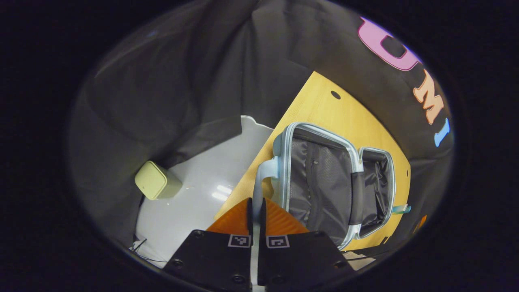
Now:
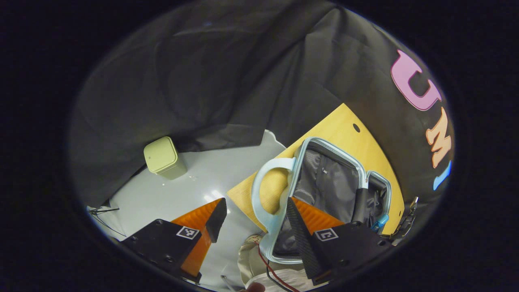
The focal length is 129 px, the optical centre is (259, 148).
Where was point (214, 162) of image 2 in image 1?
[204, 165]
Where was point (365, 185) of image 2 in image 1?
[359, 168]
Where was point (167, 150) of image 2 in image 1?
[155, 174]
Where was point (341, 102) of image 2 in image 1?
[311, 71]
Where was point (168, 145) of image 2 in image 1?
[153, 169]
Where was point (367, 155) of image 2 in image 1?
[354, 124]
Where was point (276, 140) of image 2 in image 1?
[257, 123]
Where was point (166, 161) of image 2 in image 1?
[158, 185]
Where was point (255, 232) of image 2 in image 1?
hidden
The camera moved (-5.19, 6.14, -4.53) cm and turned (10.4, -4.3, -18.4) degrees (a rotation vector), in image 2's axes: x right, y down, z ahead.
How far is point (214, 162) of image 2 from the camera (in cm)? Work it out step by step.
In image 1: (204, 165)
Lens distortion: small
Without the rotation = (204, 165) rotated by (-10.4, 4.3, 18.4) degrees = (207, 171)
Shift in y = 171 - 162 = 9 px, too small to triangulate
Depth ≈ 94.9 cm
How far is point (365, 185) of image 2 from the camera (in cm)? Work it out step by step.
In image 1: (359, 168)
Lens distortion: too large to triangulate
Depth ≈ 26.0 cm
